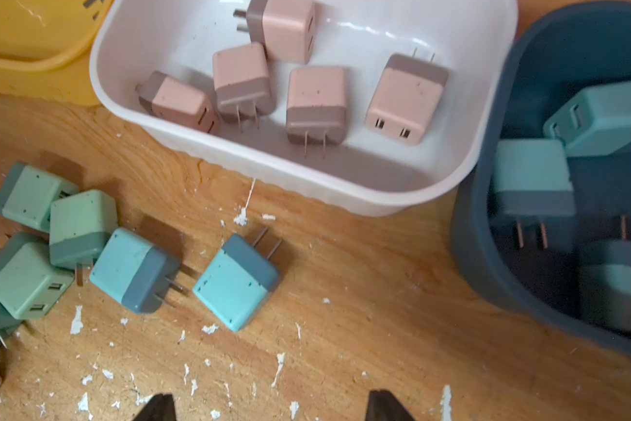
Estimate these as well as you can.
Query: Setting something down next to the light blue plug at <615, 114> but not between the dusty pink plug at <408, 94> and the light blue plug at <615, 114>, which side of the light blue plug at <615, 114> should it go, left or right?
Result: Right.
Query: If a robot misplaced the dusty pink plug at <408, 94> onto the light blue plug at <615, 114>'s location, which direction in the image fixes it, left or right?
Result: Left.
